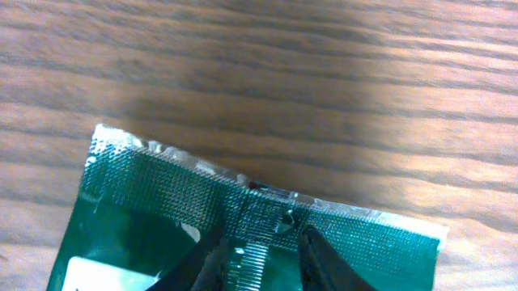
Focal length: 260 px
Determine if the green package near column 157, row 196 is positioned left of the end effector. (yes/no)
Yes.
